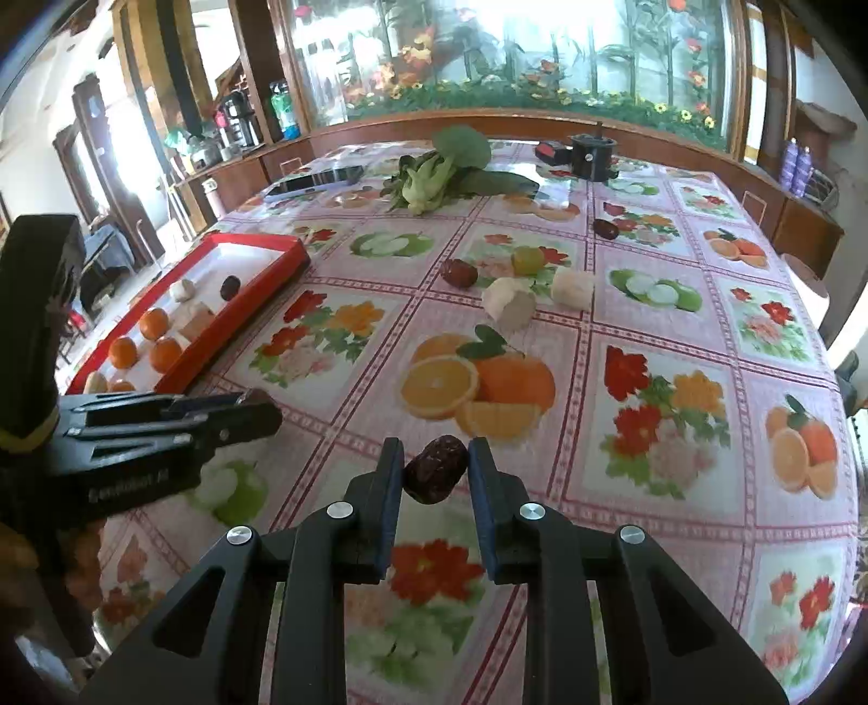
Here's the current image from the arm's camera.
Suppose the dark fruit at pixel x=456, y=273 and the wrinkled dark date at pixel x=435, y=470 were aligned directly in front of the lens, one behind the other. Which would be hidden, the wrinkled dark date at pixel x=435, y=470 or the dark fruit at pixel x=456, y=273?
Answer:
the dark fruit
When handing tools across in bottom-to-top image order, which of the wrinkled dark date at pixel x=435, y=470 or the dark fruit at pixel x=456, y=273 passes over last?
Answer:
the dark fruit
